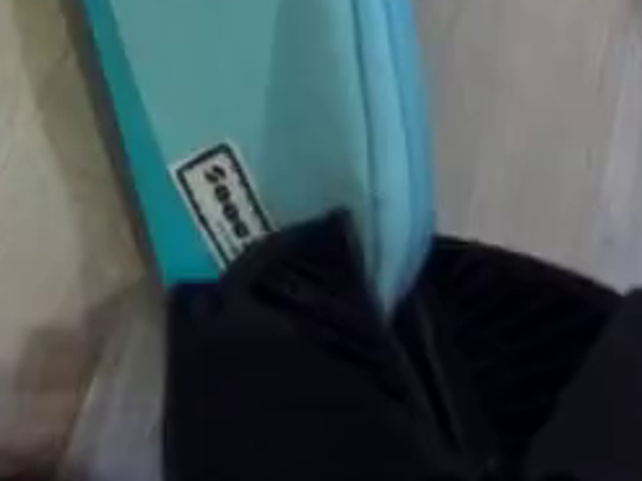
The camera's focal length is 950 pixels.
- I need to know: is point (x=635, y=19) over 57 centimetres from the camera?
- nope
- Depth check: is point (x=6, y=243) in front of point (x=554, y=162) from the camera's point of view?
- yep
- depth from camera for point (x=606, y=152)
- 34.1 centimetres or so.
